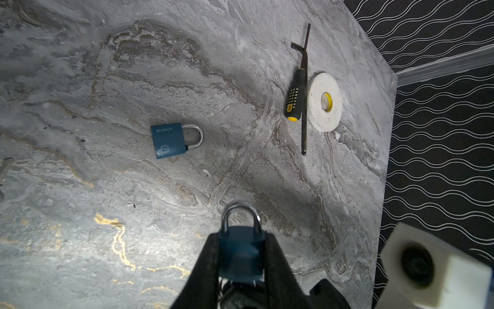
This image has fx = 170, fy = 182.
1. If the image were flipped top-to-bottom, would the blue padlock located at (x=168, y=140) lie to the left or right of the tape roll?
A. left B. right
A. left
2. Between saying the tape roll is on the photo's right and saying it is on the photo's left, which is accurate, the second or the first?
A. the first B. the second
A. the first
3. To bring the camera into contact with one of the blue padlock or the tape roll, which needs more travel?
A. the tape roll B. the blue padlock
A. the tape roll
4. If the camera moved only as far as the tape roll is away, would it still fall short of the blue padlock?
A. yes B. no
B. no
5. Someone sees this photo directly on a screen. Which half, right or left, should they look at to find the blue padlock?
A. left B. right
A. left
